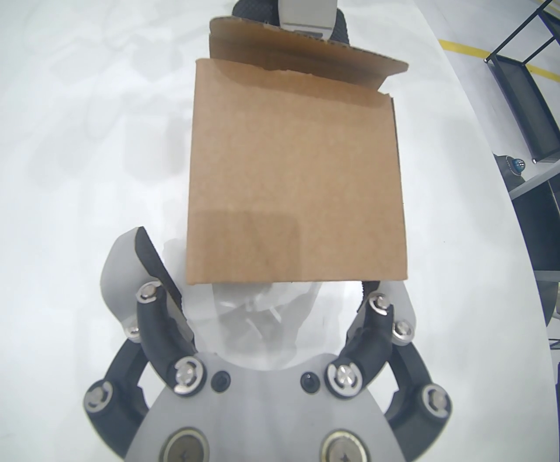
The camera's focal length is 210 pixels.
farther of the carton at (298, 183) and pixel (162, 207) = pixel (162, 207)
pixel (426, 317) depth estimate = 16.1cm
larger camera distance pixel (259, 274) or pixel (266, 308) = pixel (266, 308)
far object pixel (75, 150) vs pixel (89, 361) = pixel (75, 150)
